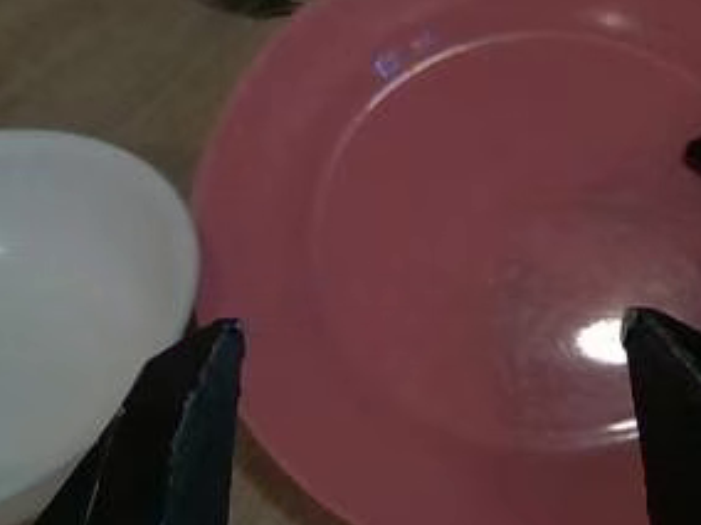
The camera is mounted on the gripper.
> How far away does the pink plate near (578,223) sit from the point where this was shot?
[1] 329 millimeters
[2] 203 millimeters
1
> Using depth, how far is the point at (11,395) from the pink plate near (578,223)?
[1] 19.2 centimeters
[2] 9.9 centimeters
1
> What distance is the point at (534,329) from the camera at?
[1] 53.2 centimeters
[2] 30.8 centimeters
2
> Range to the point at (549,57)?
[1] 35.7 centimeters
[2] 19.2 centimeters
1
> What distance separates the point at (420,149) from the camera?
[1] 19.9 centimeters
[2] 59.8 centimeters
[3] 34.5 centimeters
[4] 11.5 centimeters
3
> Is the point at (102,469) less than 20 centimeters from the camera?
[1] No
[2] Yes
2
